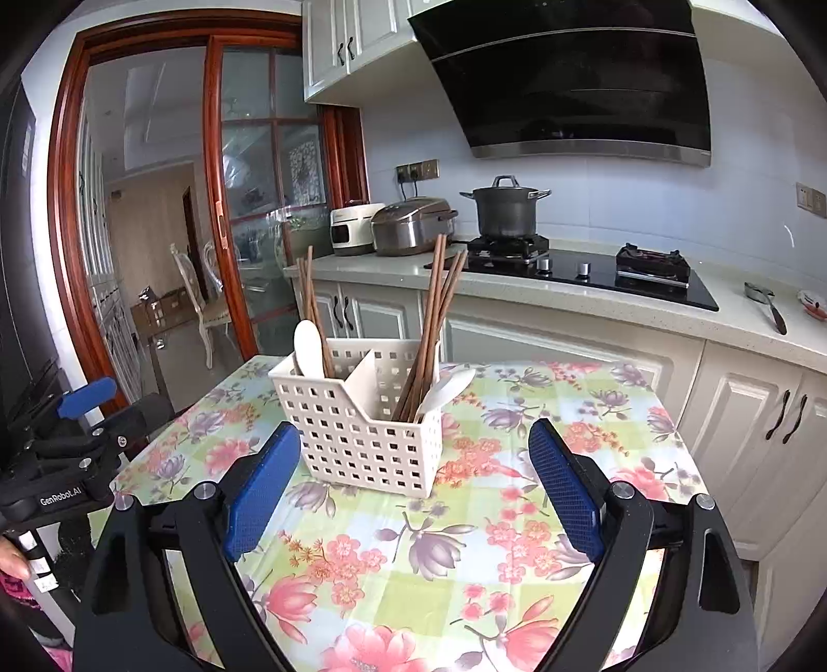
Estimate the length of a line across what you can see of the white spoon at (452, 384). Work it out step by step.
True size: about 6.6 cm
Edges: (415, 415), (472, 368)
Size in the image = sqrt((472 - 415)^2 + (415 - 368)^2) = 74 px
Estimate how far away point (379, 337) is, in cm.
110.9
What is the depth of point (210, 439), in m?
0.411
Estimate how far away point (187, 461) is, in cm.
36.1
